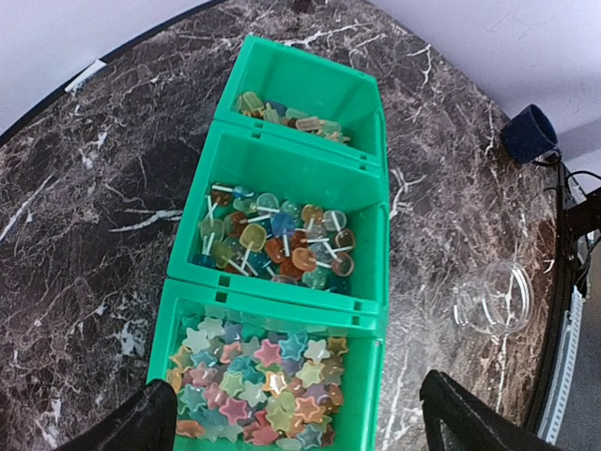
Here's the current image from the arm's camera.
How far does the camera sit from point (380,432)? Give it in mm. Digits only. 256
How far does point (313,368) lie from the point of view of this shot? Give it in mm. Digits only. 246
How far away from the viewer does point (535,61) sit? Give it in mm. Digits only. 488
